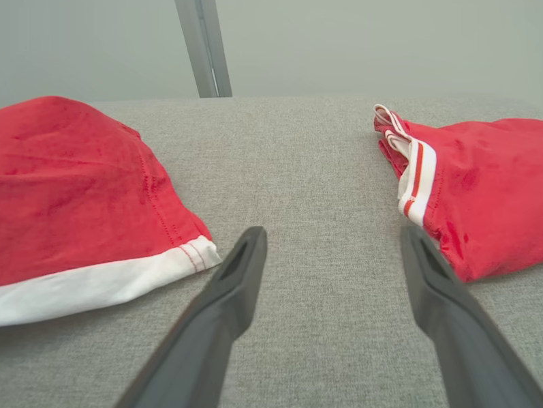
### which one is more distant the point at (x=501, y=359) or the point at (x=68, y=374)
the point at (x=68, y=374)

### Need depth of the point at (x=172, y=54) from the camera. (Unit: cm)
roughly 73.5 centimeters

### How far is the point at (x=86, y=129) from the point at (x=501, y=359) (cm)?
roughly 24.6 centimeters

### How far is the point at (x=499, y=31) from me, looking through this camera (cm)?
roughly 62.1 centimeters

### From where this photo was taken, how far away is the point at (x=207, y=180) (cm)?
roughly 27.9 centimeters

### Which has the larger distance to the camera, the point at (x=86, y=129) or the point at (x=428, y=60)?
the point at (x=428, y=60)

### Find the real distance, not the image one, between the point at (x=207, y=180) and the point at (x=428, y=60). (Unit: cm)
roughly 62.3 centimeters

